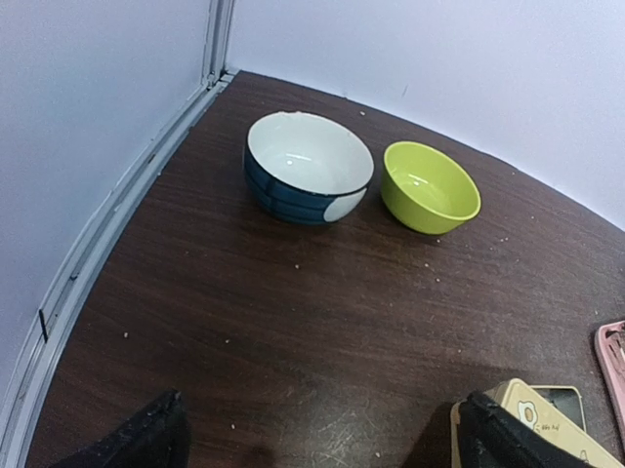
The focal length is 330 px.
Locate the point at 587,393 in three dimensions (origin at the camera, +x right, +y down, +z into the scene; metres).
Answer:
(0.309, 0.173, 0.267)

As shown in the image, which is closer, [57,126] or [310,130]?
[57,126]

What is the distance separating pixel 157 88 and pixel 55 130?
0.187 metres

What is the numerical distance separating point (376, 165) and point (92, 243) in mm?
324

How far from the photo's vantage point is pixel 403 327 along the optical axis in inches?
10.35

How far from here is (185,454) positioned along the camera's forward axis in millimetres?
88

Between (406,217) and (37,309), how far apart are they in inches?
13.67

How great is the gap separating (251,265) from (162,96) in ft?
0.892

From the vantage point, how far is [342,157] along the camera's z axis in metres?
0.307

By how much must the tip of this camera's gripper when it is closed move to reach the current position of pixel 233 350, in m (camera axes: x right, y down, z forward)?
(-0.061, 0.021, 0.121)

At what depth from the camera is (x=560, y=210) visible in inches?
19.56

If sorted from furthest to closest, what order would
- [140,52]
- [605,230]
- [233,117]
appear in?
[605,230] → [233,117] → [140,52]

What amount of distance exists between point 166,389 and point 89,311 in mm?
83

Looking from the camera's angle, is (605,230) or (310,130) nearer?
(310,130)

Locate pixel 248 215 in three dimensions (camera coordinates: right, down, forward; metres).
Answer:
(-0.065, -0.025, 0.289)

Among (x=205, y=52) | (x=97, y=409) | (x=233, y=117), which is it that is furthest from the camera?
(x=205, y=52)

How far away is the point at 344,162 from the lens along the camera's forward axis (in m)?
0.307

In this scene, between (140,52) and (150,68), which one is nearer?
(140,52)

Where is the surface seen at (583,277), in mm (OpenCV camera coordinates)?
(405, 52, 396)

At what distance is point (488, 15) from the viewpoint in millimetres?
368

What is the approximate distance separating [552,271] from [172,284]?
1.490 ft

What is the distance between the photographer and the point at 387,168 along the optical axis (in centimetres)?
30.1

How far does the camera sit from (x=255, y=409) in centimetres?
19.4

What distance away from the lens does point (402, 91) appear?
19.35 inches

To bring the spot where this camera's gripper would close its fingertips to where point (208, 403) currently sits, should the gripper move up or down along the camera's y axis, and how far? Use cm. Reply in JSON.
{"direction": "down", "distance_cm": 5.0}

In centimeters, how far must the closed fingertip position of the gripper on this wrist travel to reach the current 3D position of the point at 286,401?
12.4

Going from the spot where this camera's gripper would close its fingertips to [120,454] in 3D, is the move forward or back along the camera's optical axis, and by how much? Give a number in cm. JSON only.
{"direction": "back", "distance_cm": 3.8}
